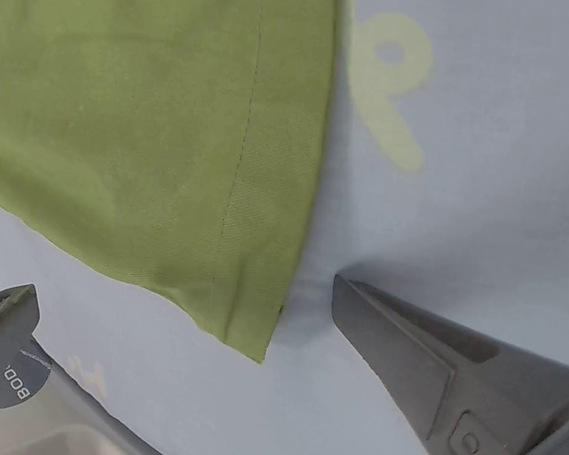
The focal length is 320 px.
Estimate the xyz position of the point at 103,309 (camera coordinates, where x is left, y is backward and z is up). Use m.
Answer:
(0.091, -0.153, -0.048)

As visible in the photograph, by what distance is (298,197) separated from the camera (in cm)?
9.1

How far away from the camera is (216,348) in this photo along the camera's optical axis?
12.5 cm

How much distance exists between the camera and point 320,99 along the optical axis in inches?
3.09

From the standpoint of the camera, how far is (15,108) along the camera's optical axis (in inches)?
4.98

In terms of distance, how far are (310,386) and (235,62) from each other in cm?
10.8

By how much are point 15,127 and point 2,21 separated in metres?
0.08

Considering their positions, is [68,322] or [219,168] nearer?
[219,168]

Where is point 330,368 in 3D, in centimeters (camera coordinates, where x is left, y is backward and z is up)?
(-1.6, -10.6, -4.5)

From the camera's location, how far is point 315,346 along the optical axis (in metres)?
0.11

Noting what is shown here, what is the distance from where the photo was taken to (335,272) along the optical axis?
95mm

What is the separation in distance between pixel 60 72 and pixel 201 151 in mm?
91

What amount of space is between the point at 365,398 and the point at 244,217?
71 millimetres

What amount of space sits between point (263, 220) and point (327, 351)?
1.83 inches

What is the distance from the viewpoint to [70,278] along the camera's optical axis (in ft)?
0.53

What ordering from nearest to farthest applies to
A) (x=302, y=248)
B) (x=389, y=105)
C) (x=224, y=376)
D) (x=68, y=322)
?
(x=389, y=105) < (x=302, y=248) < (x=224, y=376) < (x=68, y=322)

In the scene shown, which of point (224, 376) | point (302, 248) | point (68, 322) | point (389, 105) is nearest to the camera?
point (389, 105)

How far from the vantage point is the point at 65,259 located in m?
0.16

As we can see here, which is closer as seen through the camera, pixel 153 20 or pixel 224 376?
pixel 153 20

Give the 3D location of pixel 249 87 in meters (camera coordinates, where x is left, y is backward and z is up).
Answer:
(0.009, -0.085, 0.039)

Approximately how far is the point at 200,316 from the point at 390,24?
108 mm

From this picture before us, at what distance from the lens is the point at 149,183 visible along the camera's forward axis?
4.26 inches
